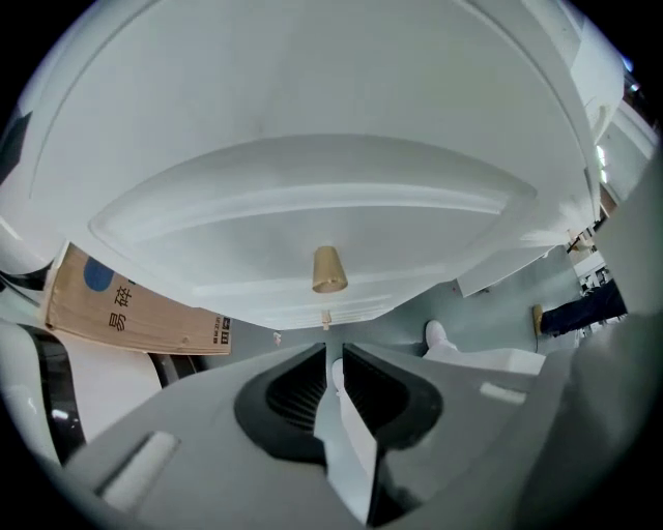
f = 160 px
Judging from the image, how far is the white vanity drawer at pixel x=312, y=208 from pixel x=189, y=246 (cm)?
approx. 8.5 centimeters

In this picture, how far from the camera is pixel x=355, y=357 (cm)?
approx. 8.9 centimeters

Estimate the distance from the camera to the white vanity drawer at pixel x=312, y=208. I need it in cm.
approx. 7.5 centimeters

